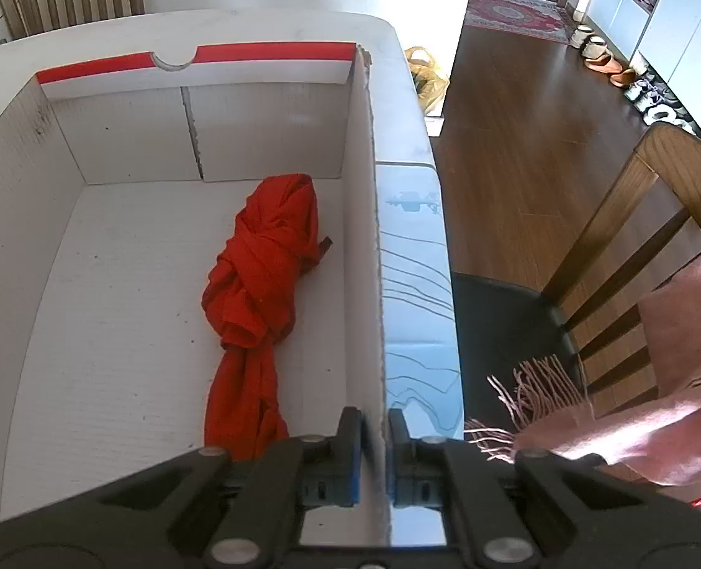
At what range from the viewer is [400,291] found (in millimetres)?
271

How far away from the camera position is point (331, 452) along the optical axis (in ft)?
0.32

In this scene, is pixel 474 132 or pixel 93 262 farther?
pixel 474 132

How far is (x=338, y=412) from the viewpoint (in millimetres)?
226

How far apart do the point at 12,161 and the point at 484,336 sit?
61.4cm

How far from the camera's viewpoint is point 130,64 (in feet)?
0.75

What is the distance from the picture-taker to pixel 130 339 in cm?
24.3

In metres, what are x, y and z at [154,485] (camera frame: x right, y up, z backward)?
(-0.036, -0.035, -0.072)

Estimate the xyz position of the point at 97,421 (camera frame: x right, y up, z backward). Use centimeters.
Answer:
(-13.7, -7.1, -21.5)

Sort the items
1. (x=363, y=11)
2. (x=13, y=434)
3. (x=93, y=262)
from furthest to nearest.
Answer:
(x=363, y=11)
(x=93, y=262)
(x=13, y=434)

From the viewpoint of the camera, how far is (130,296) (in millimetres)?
258

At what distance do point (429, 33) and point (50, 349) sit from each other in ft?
4.11

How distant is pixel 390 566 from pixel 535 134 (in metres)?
1.76

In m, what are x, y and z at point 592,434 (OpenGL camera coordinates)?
(0.259, -0.159, -0.432)

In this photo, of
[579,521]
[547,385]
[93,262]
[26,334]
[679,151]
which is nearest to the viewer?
[579,521]

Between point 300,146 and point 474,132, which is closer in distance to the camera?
point 300,146

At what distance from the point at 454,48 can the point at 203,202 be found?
1168 mm

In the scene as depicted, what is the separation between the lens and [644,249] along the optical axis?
47.7 centimetres

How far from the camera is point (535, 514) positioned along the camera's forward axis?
2.75 inches

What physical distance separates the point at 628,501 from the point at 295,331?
0.669 ft

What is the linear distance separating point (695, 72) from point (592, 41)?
65.0cm

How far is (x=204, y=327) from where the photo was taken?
25.0 cm
